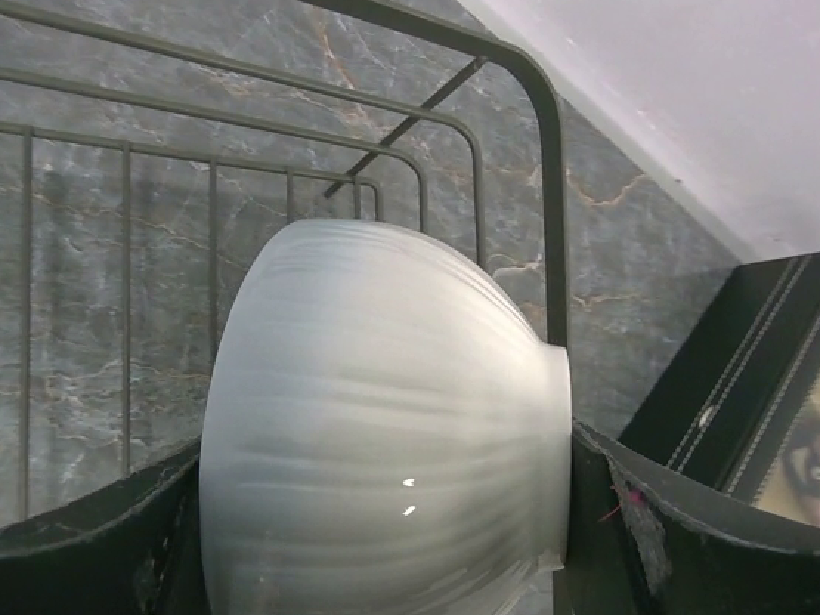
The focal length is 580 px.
* **viewer distance to the white bowl located at 383,410 (cm):** 10.0
* **forward gripper travel left to the dish rack located at 550,204 (cm):** 7.5
* **side shift to align with the white bowl located at 383,410 (cm; use signs: + is right):** -0.3
* **gripper lateral delta to the dish rack located at 550,204 (cm; count right as positive):** 4.8
